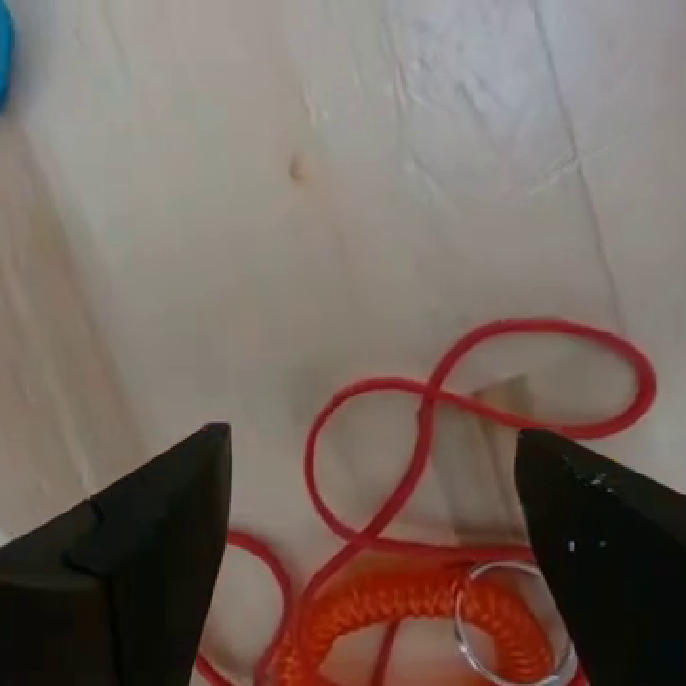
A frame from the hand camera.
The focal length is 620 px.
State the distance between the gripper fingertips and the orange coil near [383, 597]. My estimate: 3.7 cm.
